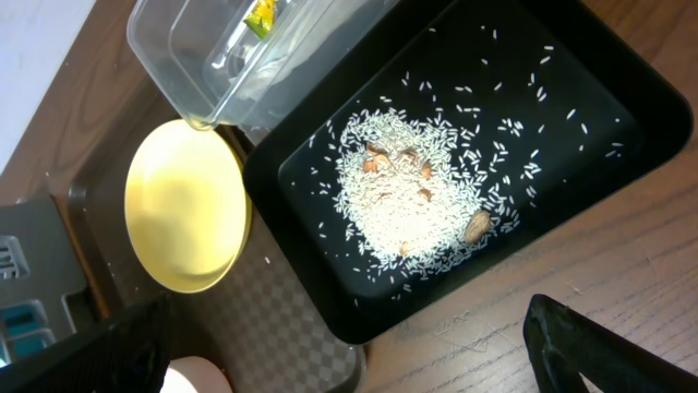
Let me check the distance from the point at (129, 90) to the point at (363, 298). Give it in cm. Answer: 39.5cm
Is the point at (443, 284) in excess of 56cm from the lens? Reply YES or NO. Answer: NO
Which of the point at (191, 365) and the point at (363, 298) is at the greater distance from the camera? Answer: The point at (191, 365)
camera to the point at (564, 268) distance pls
Give it in cm. Answer: 24.9cm
depth from camera for the point at (129, 90)
Give it in cm. Answer: 45.0cm
Depth of the point at (144, 181) from the viewer (cm)? Answer: 42.7cm
depth from camera for the point at (315, 227)
Give it in cm. Answer: 33.3cm
